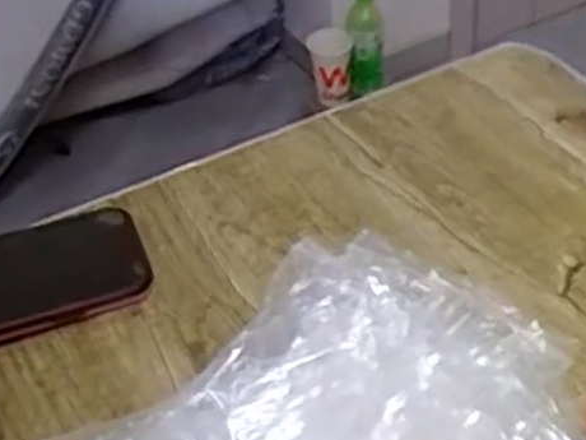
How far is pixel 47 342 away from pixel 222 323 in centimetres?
10.3

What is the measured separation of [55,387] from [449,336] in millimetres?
226

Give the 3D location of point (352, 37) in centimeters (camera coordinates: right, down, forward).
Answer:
(10.4, -32.0, 170.1)

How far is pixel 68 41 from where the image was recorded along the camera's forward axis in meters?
1.62

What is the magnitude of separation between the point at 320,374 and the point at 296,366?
0.63 inches

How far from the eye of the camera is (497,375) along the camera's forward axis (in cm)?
51.2

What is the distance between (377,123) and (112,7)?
0.94m

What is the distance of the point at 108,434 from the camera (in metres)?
0.51

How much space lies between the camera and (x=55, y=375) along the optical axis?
571mm

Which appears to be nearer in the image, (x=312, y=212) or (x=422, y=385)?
(x=422, y=385)

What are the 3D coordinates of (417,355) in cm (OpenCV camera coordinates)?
(6.9, 7.5, 53.3)

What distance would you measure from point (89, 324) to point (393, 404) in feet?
0.65

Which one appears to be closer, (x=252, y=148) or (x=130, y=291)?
(x=130, y=291)

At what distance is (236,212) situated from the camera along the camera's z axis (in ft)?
2.18

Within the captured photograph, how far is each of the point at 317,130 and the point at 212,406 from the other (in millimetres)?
267

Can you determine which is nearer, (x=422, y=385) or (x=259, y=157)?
(x=422, y=385)

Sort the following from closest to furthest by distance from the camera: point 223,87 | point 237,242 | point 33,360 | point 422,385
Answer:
point 422,385 → point 33,360 → point 237,242 → point 223,87

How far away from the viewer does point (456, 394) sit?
51.0 cm

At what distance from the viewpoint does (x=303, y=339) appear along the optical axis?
21.75 inches

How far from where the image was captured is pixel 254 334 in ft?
1.84

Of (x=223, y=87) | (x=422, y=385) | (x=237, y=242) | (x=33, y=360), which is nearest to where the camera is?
(x=422, y=385)

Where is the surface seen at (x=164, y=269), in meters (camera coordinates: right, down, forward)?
(-0.080, 0.031, 0.623)

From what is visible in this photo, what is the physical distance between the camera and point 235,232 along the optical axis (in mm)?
643
